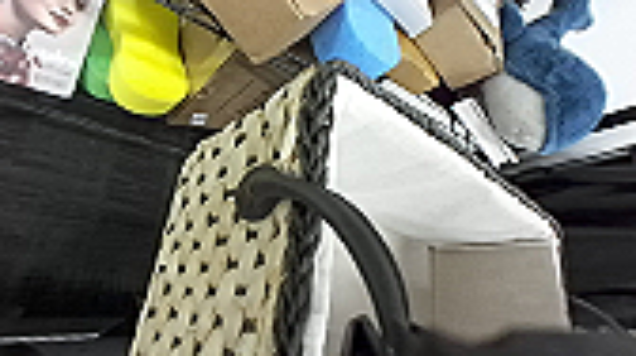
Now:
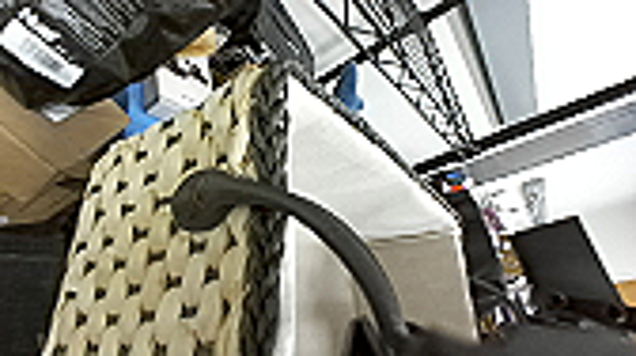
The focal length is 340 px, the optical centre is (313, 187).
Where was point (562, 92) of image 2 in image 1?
out of view
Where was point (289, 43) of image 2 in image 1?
out of view
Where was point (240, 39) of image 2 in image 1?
out of view
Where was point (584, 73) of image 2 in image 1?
out of view
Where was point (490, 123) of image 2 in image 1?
out of view
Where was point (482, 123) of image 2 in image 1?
out of view
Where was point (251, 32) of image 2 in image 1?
out of view
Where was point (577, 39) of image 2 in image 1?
out of view
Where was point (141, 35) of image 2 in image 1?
out of view
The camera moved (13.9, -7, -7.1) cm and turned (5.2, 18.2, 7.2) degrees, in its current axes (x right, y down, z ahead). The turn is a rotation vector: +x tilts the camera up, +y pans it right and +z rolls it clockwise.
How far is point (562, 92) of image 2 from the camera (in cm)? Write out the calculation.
In image 1: out of view, so can't triangulate
Depth by eye ~ 120.6 cm
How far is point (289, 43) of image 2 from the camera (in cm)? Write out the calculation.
In image 1: out of view, so can't triangulate
Depth by eye ~ 74.0 cm
